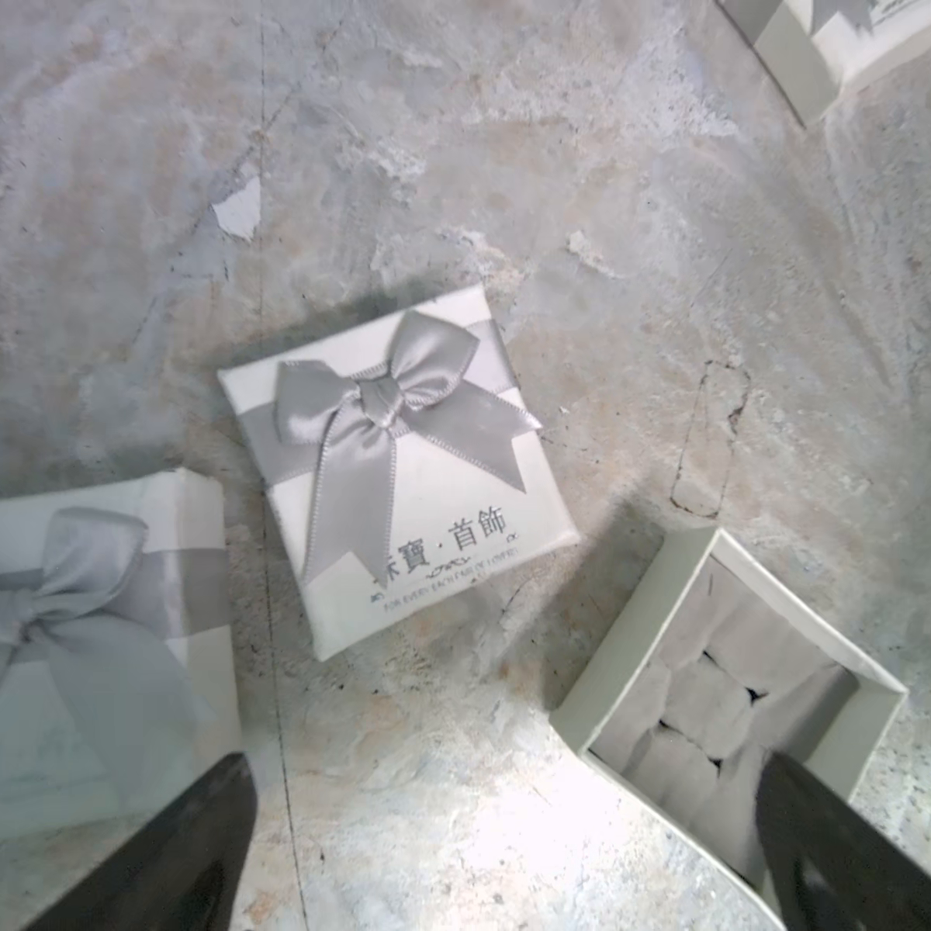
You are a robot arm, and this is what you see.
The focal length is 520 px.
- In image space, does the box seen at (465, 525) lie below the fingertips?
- No.
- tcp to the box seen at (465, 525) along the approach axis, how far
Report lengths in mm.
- 53 millimetres.
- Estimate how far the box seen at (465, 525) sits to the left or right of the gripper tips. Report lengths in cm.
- Left: 1.0 centimetres.
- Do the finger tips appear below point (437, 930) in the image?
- No.
